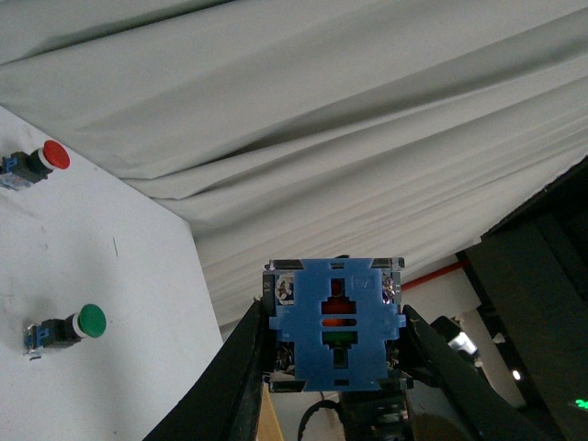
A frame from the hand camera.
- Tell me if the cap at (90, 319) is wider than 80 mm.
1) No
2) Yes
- 1
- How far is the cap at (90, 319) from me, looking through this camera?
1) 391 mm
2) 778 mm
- 1
